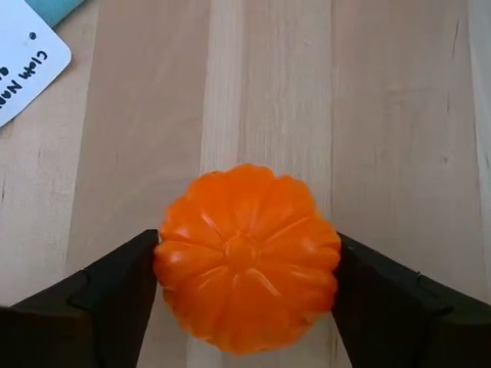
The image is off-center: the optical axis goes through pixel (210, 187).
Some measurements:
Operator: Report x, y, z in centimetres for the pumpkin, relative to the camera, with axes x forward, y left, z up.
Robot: [7.2, -0.8, -1.4]
